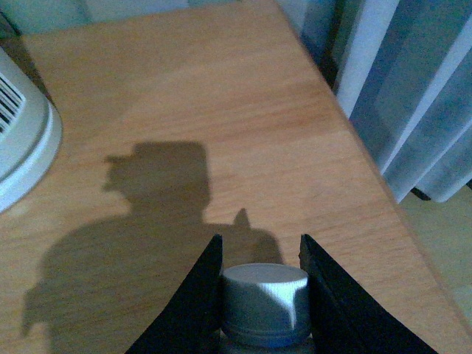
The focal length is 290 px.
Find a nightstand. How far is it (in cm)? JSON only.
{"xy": [222, 110], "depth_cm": 24.0}
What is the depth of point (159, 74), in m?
0.27
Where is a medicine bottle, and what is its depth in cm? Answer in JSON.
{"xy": [265, 302], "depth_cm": 7.5}
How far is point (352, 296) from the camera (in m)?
0.07
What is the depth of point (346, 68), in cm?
33.0
